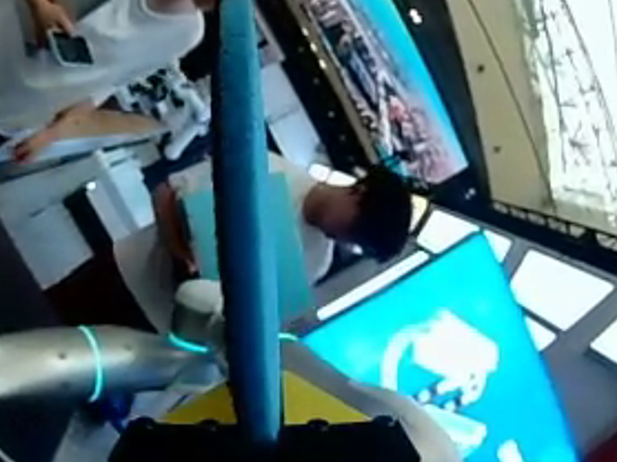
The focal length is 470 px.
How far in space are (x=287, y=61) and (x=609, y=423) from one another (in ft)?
19.805

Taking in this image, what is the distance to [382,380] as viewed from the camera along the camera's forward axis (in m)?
1.364

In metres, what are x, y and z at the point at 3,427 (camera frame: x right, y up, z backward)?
(-0.459, -0.317, -0.568)

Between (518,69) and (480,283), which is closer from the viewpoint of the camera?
(480,283)

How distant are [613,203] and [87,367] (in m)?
5.662

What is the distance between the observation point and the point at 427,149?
6.386 metres

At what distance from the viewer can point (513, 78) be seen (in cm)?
566.5

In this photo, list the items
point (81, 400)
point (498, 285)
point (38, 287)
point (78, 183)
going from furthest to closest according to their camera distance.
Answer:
point (78, 183) → point (498, 285) → point (38, 287) → point (81, 400)

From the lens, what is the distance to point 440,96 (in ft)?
20.565

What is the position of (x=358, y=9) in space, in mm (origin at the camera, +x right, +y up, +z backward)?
(748, 3076, -6061)

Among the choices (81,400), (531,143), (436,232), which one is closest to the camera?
(81,400)

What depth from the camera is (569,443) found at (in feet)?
4.387

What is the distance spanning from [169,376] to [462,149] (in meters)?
6.389

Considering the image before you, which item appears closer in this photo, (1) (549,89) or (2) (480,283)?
(2) (480,283)

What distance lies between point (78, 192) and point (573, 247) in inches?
189.24

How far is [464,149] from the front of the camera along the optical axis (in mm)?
6376

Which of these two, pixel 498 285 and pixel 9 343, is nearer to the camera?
pixel 9 343

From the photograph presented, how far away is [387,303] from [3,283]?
1027 millimetres

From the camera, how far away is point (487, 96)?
5.821 meters

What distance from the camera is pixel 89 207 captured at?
3.100 metres

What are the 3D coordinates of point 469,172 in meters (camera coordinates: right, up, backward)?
(2.312, 0.806, -6.418)

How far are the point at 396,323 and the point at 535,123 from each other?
220.33 inches

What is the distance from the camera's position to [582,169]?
522.0cm
